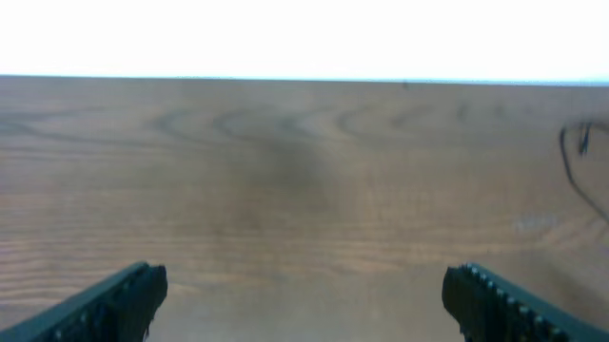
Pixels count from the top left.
farther item, pixel (399, 57) vs pixel (126, 121): pixel (399, 57)
direct distance pixel (358, 287)–pixel (399, 57) (cm): 40
pixel (298, 154) distance to camera (cm): 49
pixel (126, 121) distance from pixel (42, 216) (cm): 17
pixel (358, 287) z distance from camera (cm): 41
3D distance between pixel (98, 73) and pixel (298, 154) (cm): 35
pixel (357, 309) depth estimate (cm): 39
